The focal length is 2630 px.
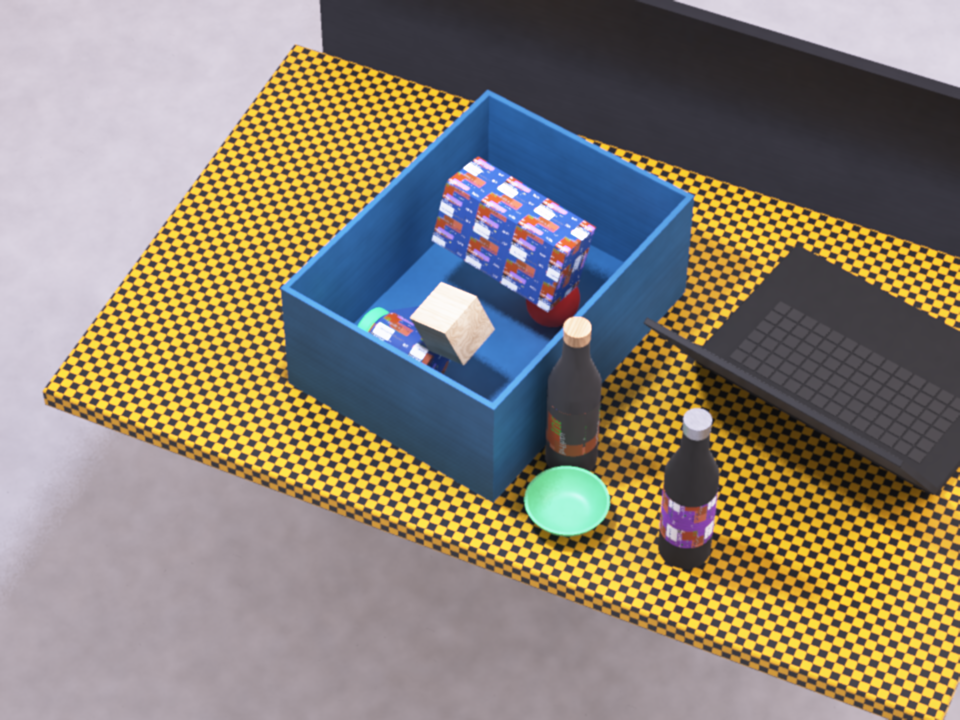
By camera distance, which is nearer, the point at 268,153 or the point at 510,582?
the point at 268,153

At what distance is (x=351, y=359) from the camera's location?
9.822ft

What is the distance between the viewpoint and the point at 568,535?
2.948 meters

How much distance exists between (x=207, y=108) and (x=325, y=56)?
109.7 centimetres

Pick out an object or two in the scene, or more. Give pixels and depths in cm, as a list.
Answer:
- bowl (567,501): 300.2 cm
- box (513,233): 304.4 cm

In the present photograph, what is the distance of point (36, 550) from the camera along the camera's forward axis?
3.938 meters

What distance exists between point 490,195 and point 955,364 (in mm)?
590

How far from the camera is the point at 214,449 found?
305.5 cm

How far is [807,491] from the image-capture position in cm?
301.8

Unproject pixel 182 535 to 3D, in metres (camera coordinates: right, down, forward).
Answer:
(-0.448, 0.264, 3.957)

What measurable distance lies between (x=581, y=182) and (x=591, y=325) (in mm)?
257

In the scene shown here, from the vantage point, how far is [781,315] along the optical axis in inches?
124.94

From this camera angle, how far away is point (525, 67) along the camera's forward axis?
11.412 feet

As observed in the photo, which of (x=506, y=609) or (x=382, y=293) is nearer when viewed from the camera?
(x=382, y=293)

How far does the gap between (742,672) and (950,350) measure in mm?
829

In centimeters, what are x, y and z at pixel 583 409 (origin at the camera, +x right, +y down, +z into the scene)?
(11.6, 5.5, 293.6)

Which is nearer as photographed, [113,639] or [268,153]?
[268,153]

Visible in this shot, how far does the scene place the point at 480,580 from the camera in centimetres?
390.5
